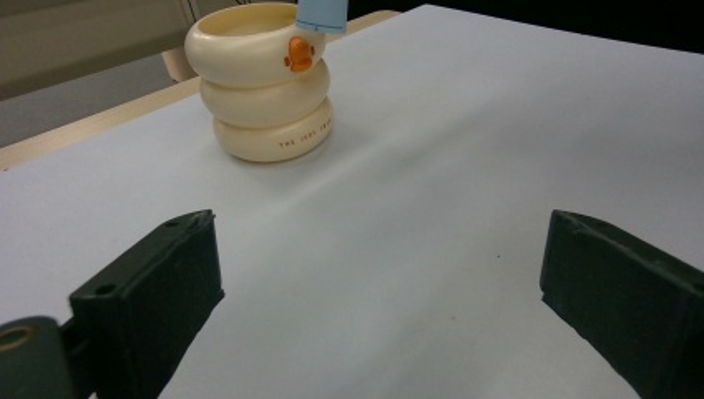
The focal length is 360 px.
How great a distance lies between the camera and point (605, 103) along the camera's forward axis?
342 millimetres

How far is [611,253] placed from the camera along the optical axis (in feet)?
0.240

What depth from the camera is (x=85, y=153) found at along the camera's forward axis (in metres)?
0.329

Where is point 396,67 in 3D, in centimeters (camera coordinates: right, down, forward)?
(5.2, -15.8, 42.9)

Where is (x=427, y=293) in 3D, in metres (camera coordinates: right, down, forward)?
(0.043, 0.053, 0.206)

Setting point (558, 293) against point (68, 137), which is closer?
point (558, 293)

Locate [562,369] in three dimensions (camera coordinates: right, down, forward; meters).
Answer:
(0.100, 0.081, 0.171)

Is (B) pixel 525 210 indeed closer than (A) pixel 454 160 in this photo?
Yes

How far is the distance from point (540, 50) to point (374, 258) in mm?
374

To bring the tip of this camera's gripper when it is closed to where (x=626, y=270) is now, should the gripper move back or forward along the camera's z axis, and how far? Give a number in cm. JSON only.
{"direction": "back", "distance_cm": 4.4}

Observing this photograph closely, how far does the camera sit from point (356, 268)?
220mm

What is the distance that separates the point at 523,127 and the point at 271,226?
23.7 centimetres

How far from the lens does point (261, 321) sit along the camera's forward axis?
0.198 m

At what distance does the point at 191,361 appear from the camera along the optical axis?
183 millimetres

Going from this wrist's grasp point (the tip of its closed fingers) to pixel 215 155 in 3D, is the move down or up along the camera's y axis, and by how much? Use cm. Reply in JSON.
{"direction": "up", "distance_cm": 4.7}

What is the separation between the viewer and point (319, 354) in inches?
7.20

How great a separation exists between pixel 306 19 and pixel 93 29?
164.8 cm

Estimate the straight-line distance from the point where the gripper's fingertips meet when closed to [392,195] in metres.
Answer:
0.154

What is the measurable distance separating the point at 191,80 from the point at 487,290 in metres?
0.444

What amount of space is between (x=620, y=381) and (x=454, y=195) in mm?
140

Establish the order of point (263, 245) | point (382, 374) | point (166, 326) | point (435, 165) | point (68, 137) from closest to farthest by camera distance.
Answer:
1. point (166, 326)
2. point (382, 374)
3. point (263, 245)
4. point (435, 165)
5. point (68, 137)

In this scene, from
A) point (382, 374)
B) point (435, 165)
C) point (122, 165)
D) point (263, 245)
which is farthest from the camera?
point (122, 165)

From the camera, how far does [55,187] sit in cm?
29.5

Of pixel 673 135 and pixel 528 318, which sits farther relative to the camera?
pixel 673 135

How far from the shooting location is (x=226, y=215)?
260mm

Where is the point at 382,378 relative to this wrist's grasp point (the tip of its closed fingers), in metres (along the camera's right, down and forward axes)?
(0.005, 0.078, 0.059)

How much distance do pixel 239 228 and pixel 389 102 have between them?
204 millimetres
